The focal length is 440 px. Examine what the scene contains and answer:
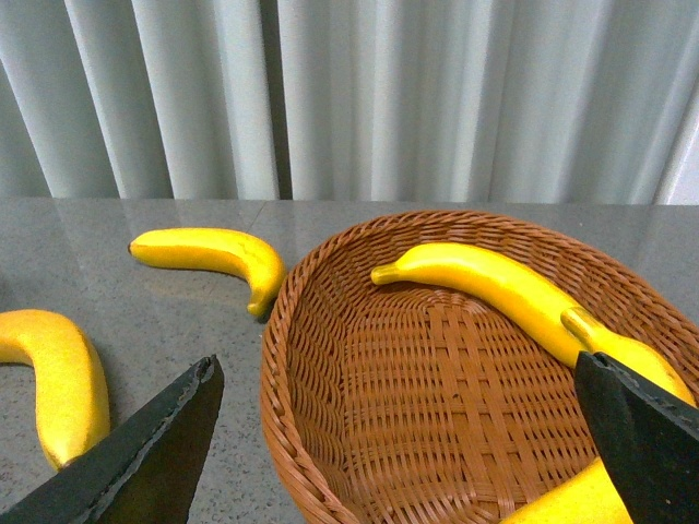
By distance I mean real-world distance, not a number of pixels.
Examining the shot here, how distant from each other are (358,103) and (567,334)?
1.380 feet

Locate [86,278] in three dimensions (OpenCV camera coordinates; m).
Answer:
(-0.267, 0.012, 0.438)

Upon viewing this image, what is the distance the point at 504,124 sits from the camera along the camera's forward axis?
0.599m

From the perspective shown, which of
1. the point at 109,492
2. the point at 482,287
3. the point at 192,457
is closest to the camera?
the point at 109,492

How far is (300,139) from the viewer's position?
589 millimetres

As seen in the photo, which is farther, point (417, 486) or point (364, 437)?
point (364, 437)

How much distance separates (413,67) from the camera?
555mm

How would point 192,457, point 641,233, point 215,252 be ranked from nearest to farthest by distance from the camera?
1. point 192,457
2. point 215,252
3. point 641,233

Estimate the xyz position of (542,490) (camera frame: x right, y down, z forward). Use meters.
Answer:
(0.103, 0.120, 0.231)

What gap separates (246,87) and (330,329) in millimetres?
377

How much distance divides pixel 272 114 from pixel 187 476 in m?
0.562

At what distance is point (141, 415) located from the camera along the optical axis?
7.8 cm

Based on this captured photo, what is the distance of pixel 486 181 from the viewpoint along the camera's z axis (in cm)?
63.1

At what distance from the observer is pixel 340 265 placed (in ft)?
1.194

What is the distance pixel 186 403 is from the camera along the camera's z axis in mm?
82

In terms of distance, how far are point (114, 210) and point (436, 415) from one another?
0.524 meters

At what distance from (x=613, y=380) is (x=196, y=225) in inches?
20.97

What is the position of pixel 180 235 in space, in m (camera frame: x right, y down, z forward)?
(-0.171, -0.032, 0.437)

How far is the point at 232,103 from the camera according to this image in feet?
1.927

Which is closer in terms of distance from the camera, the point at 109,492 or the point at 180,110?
the point at 109,492

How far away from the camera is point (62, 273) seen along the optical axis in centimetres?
44.9

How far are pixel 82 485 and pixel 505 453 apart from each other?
240 millimetres
